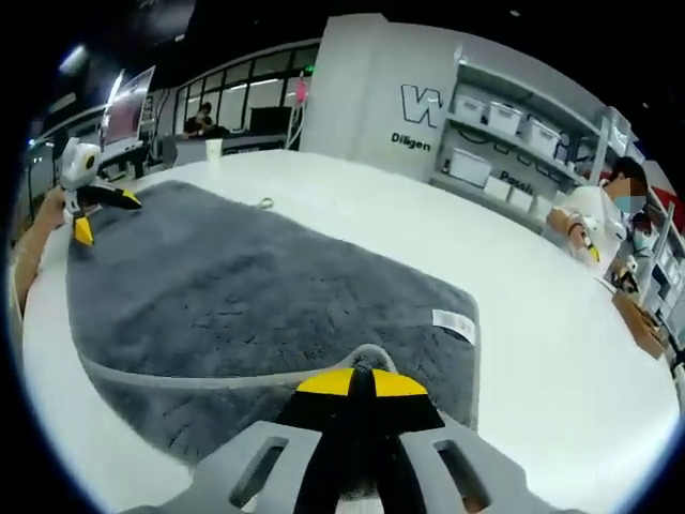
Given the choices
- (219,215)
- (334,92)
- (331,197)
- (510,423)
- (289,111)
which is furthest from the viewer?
(289,111)

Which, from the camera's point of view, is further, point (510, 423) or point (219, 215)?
point (219, 215)

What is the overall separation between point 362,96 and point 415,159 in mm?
951

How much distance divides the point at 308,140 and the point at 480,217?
2502mm

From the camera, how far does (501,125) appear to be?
127.6 cm

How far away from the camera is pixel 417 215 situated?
0.469m

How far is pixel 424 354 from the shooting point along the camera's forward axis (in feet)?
0.549

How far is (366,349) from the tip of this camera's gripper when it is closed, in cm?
3.6

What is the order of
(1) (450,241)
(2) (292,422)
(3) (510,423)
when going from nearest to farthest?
(2) (292,422) < (3) (510,423) < (1) (450,241)

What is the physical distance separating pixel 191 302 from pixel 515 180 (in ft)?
8.933

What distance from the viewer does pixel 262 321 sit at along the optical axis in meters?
0.165

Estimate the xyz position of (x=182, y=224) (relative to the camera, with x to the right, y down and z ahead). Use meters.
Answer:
(-0.256, -0.065, 0.262)

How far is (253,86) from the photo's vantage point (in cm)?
286.5

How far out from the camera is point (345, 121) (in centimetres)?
220.8

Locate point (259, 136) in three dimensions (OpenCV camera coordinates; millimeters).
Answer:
(-1096, -1514, 2136)

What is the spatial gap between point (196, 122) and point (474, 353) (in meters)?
3.393

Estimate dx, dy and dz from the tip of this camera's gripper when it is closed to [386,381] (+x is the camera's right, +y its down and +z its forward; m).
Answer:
(0.004, -0.003, -0.034)

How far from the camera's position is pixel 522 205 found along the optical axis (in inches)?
65.54

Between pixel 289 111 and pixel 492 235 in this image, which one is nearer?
pixel 492 235

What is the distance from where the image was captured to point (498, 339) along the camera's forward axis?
19.6 centimetres

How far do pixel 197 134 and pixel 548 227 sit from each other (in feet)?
11.702

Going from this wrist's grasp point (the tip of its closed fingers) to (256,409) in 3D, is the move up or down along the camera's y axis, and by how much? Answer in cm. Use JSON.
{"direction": "down", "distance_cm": 3.0}

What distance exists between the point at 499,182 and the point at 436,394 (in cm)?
215.6

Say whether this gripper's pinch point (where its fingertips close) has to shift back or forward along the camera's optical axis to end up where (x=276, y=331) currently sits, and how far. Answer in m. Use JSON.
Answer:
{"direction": "forward", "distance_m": 0.033}

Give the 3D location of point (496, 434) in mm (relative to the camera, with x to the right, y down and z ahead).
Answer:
(106, 125, 110)

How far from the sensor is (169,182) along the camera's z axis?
16.21 inches

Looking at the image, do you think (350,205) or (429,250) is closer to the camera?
(429,250)
